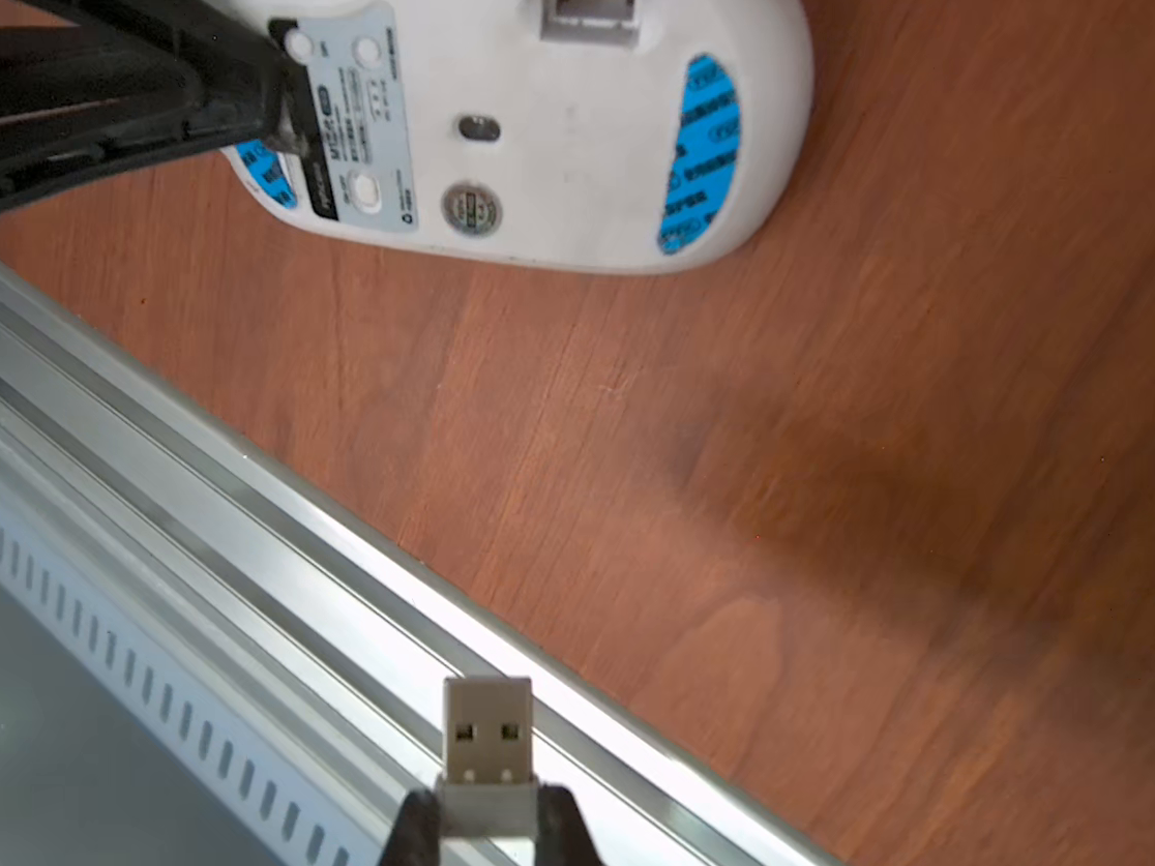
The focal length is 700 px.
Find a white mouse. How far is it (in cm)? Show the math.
Pixel: (558, 96)
Endpoints: (297, 57), (813, 76)
Size in pixels = √((813 - 297)² + (76 - 57)²) = 516 px
Real size ≈ 9.0 cm
Distance from the camera = focal length · real size / size in pixels = 700 · 9.0 / 516 = 12.2 cm
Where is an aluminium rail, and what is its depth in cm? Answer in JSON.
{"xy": [289, 579], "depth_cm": 22.7}
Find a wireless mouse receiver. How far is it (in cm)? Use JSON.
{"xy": [489, 729], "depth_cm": 9.8}
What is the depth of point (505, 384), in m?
0.177
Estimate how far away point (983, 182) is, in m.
0.124
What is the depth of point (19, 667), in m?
0.319
